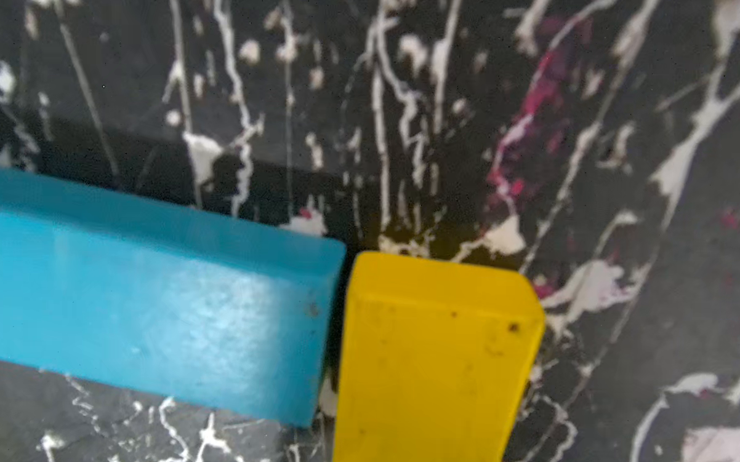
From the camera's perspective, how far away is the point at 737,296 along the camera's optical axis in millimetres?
70

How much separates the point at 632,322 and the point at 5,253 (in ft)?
0.345

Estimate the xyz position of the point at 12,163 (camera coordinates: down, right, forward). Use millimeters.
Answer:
(-11, -64, 76)

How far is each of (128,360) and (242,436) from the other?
0.117 feet

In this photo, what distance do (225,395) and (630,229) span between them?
0.073 meters

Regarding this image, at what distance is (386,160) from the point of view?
69mm

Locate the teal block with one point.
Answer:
(61,282)

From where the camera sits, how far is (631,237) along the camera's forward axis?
0.224ft

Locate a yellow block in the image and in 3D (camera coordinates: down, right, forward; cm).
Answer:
(427,398), at (2.5, 0.9, 6.5)

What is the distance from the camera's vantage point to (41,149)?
7.5 centimetres

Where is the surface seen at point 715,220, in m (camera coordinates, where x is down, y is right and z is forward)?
(-0.001, 0.056, 0.066)

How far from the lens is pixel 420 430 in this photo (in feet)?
0.221

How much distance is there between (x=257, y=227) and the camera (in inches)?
2.75

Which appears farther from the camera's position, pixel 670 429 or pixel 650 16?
pixel 670 429

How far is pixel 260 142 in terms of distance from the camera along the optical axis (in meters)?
0.070

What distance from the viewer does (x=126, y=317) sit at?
0.218 ft

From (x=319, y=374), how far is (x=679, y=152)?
0.065 m
